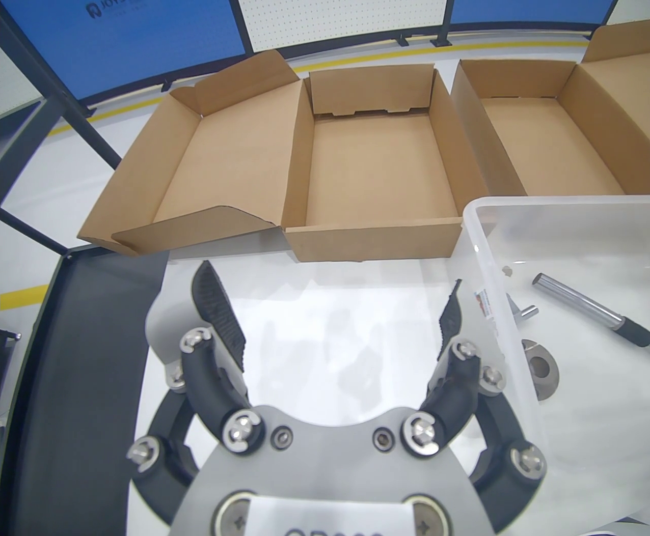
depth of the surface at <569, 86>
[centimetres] 38.5 centimetres
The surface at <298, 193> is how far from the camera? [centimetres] 31.6 centimetres
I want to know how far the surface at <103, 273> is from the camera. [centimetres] 38.1 centimetres
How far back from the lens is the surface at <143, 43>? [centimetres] 81.8 centimetres
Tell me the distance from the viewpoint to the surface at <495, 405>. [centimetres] 7.6 centimetres
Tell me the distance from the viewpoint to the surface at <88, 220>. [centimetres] 26.3 centimetres
